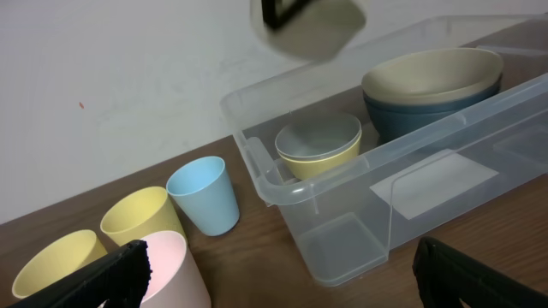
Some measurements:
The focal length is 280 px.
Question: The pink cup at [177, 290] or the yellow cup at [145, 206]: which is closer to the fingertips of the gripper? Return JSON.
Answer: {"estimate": "pink cup"}

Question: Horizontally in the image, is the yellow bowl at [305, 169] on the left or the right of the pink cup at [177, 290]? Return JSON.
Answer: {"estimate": "right"}

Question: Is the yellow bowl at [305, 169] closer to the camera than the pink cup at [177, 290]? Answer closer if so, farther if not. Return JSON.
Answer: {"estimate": "farther"}

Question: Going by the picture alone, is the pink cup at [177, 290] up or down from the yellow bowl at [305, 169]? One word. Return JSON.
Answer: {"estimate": "down"}

